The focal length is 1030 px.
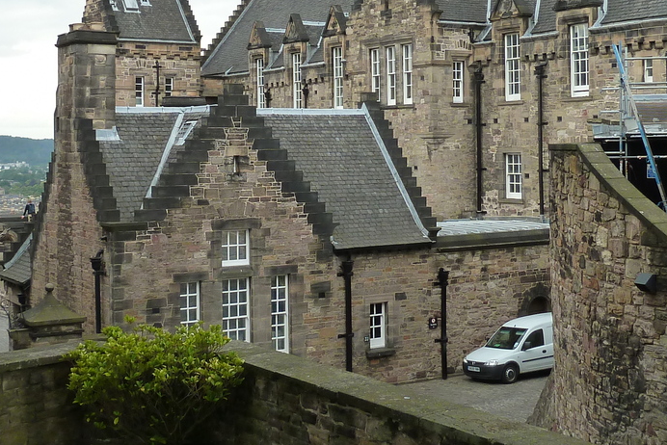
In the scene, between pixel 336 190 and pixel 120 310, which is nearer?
pixel 120 310

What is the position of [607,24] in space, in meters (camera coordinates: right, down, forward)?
(9.47, -6.86, 35.45)

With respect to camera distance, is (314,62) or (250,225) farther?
(314,62)

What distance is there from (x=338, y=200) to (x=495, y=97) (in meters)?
16.8

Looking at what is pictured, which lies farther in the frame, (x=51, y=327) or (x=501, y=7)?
(x=501, y=7)

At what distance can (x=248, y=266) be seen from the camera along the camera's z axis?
24.3m

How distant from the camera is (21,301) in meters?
28.0

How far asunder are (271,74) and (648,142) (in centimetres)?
4070

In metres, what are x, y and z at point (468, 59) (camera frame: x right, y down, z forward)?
(5.60, -6.78, 42.41)

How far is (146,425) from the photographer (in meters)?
9.86

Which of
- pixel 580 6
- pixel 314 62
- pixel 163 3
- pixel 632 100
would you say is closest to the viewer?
pixel 632 100

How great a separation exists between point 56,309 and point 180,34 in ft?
140

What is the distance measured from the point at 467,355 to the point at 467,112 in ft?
57.0

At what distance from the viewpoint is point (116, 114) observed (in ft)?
82.7

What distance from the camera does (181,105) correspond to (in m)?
29.0

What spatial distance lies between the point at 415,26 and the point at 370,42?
3.11 meters

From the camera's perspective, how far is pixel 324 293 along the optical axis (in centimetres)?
2540

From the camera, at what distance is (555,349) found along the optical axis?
48.4 ft

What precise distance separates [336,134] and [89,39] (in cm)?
731

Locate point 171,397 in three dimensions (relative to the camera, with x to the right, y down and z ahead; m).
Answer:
(-1.51, 1.61, 9.63)

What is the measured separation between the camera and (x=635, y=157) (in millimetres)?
13577

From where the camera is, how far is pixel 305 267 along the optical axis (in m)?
25.1

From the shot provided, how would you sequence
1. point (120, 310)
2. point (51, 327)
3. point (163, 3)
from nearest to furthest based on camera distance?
1. point (51, 327)
2. point (120, 310)
3. point (163, 3)
